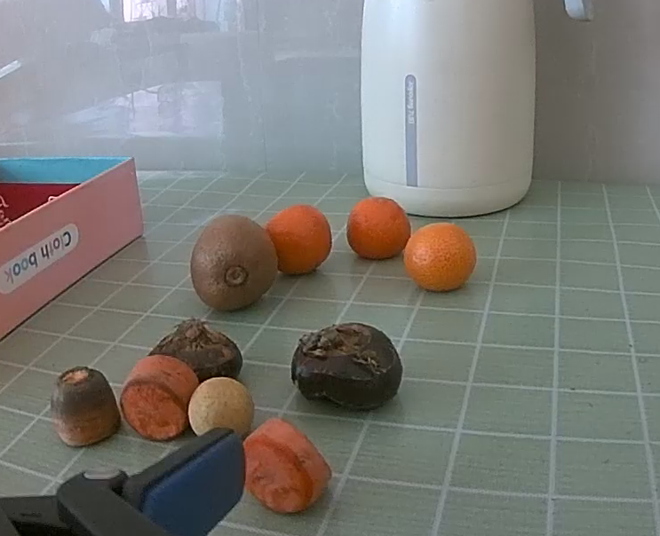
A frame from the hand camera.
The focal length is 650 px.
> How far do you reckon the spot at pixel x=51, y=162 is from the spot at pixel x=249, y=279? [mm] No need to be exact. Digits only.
262
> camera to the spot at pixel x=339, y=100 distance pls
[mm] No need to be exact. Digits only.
604
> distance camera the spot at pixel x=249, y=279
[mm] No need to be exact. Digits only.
348
